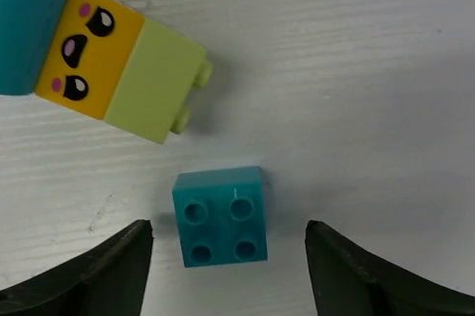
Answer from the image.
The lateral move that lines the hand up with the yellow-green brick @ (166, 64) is 17 millimeters to the left.
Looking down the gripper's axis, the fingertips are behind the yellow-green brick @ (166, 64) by 11 millimeters.
